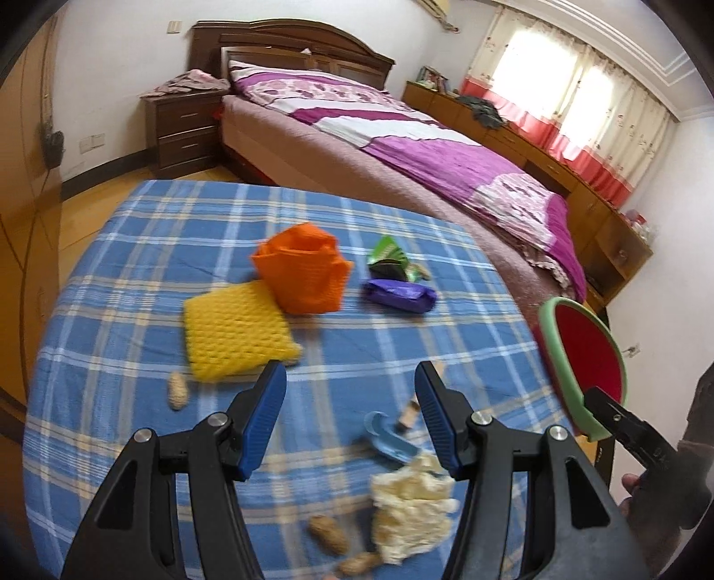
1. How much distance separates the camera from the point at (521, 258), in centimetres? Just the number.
68.8
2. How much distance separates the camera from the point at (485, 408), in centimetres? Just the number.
22.6
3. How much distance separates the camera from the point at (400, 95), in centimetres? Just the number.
271.0
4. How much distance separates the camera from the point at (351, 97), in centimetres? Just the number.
157.0
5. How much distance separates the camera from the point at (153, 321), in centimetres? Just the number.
18.5
